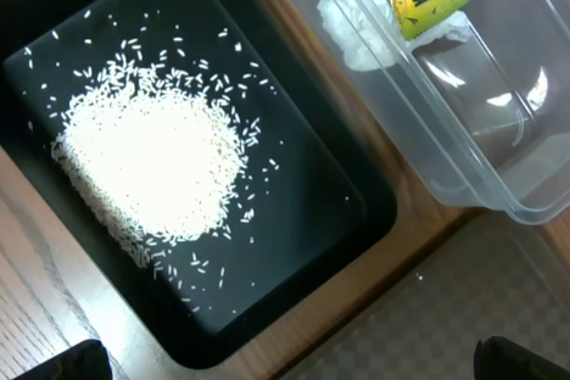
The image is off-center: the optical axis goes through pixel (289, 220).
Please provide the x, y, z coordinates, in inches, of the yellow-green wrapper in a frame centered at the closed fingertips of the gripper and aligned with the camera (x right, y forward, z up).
(3.4, 7.1, 6.9)
